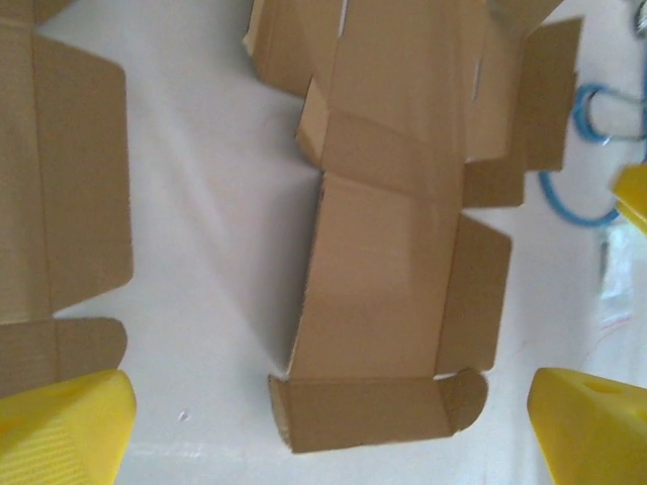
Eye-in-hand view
Input: What's the sideways correction so the jaws line up with the box located at (66, 252)? A rough figure will do.
Output: 14 centimeters to the left
Input: After going 8 centimeters forward, am I still short of the box located at (66, 252)? Answer yes or no.
Output: yes
